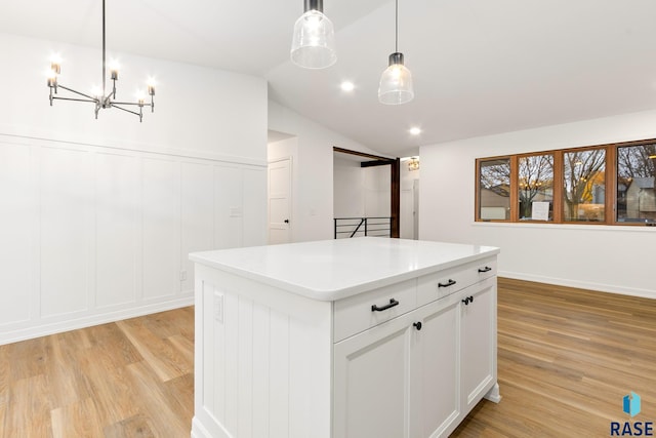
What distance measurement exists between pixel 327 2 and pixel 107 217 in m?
3.03

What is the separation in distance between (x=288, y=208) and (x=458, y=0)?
3784 mm

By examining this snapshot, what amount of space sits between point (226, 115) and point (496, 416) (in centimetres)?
403

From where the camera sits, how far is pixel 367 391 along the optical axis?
104cm

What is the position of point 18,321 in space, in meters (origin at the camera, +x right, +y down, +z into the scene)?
(-2.73, 0.91, 2.80)

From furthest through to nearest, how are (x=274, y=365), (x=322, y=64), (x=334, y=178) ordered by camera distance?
(x=334, y=178)
(x=322, y=64)
(x=274, y=365)

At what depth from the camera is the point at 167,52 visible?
11.3 feet

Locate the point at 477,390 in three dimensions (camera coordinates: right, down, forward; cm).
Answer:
(81, 93, 171)

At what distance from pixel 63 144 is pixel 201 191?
1345 millimetres

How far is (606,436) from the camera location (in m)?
1.60

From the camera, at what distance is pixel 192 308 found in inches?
145

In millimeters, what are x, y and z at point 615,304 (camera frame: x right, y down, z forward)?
(3452, 1021, 3803)

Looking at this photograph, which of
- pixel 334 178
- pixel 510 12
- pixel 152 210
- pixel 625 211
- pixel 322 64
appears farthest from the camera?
pixel 334 178

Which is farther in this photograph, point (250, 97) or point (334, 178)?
point (334, 178)

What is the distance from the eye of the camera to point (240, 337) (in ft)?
4.14

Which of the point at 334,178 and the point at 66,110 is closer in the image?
the point at 66,110

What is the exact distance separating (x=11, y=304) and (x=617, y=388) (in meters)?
4.70

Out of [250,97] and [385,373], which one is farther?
[250,97]

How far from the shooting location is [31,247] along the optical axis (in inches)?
112

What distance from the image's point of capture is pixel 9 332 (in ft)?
9.04

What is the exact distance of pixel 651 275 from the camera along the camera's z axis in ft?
13.2

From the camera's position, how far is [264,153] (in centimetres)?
443

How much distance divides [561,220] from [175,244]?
541 centimetres
